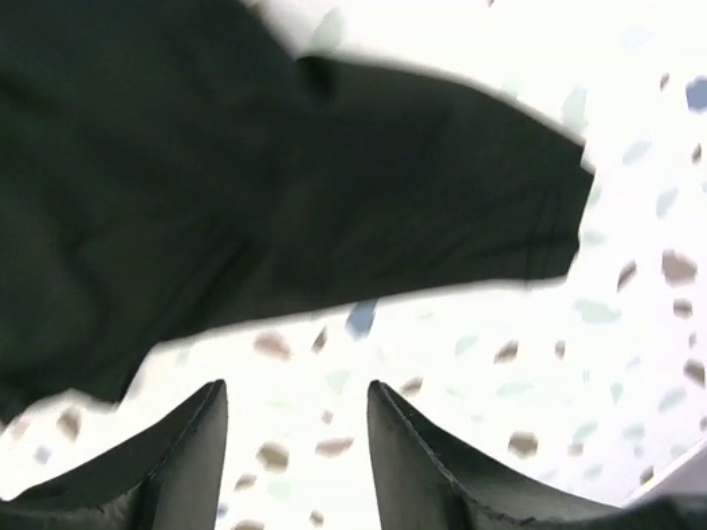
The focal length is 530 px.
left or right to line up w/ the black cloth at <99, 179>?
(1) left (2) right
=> (1) left
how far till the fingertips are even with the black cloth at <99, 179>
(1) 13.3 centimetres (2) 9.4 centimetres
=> (2) 9.4 centimetres
